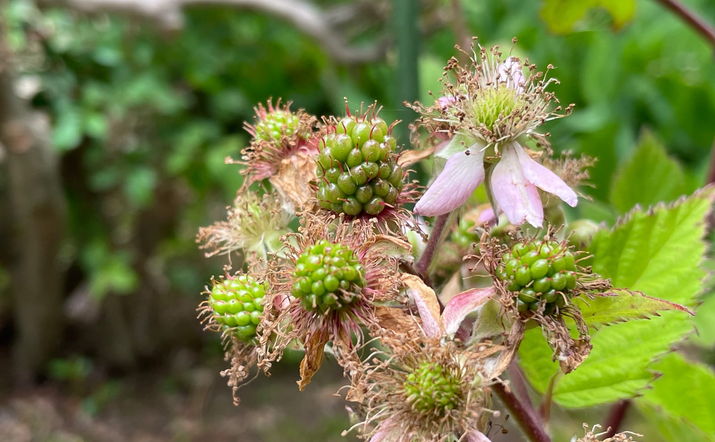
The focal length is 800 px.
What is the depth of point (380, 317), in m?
0.118
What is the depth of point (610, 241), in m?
0.133
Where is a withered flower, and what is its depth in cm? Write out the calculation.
Position in the image: (493, 138)
Edge pixels: (486, 49), (509, 221)
Span in pixels = sqrt((509 - 486)^2 + (221 - 49)^2) = 174 px
True span ≈ 2.7 cm
Depth = focal length * true span / span in pixels = 800 * 2.7 / 174 = 12.4 cm
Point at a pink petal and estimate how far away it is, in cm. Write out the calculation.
Position in the image: (515, 191)
Edge pixels: (502, 151), (535, 227)
Span in pixels = sqrt((535 - 502)^2 + (227 - 151)^2) = 83 px
True span ≈ 1.2 cm
Depth = focal length * true span / span in pixels = 800 * 1.2 / 83 = 11.6 cm
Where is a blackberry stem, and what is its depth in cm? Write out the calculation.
Position in the image: (434, 243)
Edge pixels: (420, 275), (450, 212)
Span in pixels = sqrt((450 - 420)^2 + (275 - 212)^2) = 70 px
True span ≈ 1.1 cm
Depth = focal length * true span / span in pixels = 800 * 1.1 / 70 = 12.6 cm
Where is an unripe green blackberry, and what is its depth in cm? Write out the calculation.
Position in the image: (358, 167)
Edge pixels: (353, 215), (368, 112)
Span in pixels = sqrt((368 - 353)^2 + (215 - 112)^2) = 104 px
True span ≈ 1.6 cm
Depth = focal length * true span / span in pixels = 800 * 1.6 / 104 = 12.3 cm
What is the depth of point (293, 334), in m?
0.121
